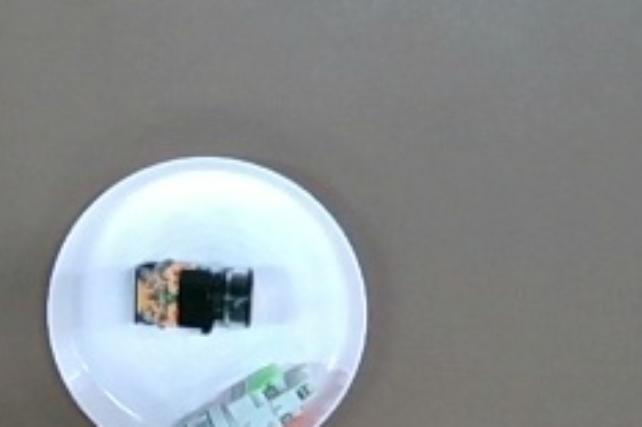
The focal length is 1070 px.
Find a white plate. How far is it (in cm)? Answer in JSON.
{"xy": [208, 210], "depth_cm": 62.3}
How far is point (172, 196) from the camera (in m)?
0.622
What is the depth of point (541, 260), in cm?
62.7
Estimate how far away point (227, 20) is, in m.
0.608
